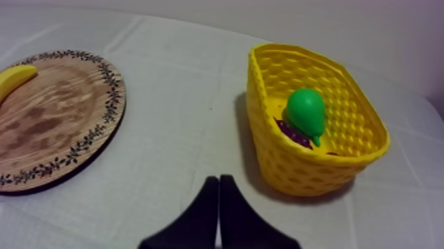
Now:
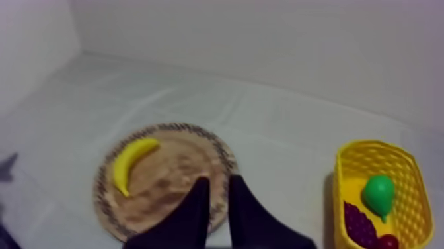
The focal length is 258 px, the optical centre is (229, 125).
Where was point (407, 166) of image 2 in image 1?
[337, 79]
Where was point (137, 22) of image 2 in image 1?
out of view
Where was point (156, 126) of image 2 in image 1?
[37, 56]
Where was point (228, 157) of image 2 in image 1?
[113, 77]
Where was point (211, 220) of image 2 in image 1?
[90, 147]
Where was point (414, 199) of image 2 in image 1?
[352, 113]
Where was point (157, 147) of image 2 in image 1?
[34, 75]
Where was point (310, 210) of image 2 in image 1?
[220, 132]
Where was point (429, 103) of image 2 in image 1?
[348, 37]
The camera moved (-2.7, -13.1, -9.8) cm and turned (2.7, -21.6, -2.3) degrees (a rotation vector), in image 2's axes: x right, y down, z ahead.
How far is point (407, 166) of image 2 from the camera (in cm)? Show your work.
Same point in image 1: (337, 79)
Lens distortion: too large to triangulate
Estimated depth ≈ 40.8 cm
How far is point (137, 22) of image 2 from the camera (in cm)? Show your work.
Same point in image 1: out of view, so can't triangulate
Estimated depth ≈ 75.4 cm
